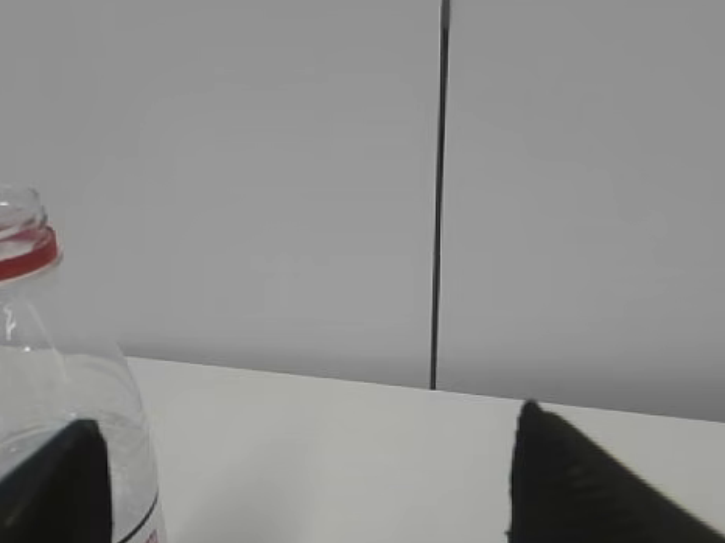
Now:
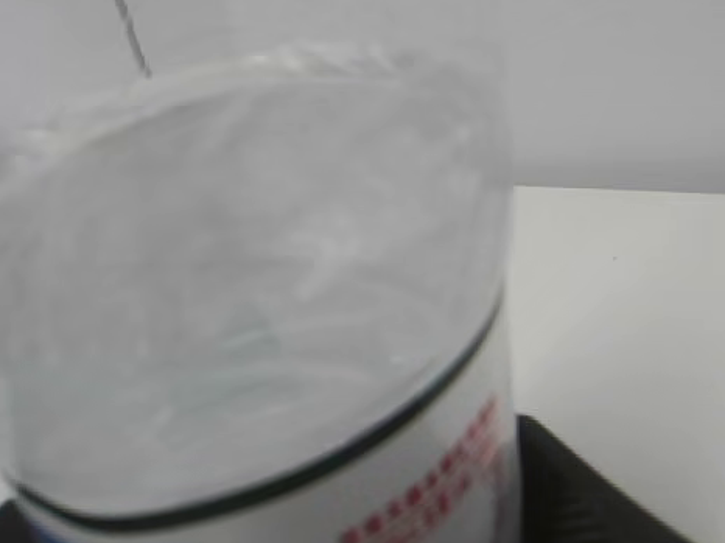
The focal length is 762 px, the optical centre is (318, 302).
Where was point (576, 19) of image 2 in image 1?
[230, 277]
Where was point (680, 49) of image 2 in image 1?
[287, 300]
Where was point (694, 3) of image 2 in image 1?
[292, 278]
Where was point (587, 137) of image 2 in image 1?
[240, 345]
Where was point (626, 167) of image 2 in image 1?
[263, 364]
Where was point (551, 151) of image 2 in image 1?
[219, 351]
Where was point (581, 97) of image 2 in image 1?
[235, 320]
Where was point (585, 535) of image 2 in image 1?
on the gripper
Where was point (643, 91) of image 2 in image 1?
[270, 321]
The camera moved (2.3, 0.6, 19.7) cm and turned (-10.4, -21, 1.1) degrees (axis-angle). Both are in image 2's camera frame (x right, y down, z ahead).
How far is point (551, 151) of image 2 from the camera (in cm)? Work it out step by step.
Same point in image 1: (219, 351)
Lens distortion: small
Corrected for the turn = (219, 351) rotated by (10.4, 21, -1.1) degrees = (503, 209)
Parallax in y = 209 - 151 = 58 px
Pixels from centre = 209 - 302 = -93 px
Depth = (focal length * move down - pixels from centre * move ahead) / parallax = (762 * 0.6 - (-93) * 19.7) / 58 = (457.2 - (-1832.1)) / 58 = 2289.3 / 58 = 39.5 cm
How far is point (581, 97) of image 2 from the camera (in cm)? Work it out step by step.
Same point in image 1: (235, 320)
Lens distortion: small
Corrected for the turn = (235, 320) rotated by (10.4, 21, -1.1) degrees = (520, 176)
Parallax in y = 176 - 97 = 79 px
Pixels from centre = 176 - 302 = -126 px
Depth = (focal length * move down - pixels from centre * move ahead) / parallax = (762 * 0.6 - (-126) * 19.7) / 79 = (457.2 - (-2482.2)) / 79 = 2939.4 / 79 = 37.2 cm
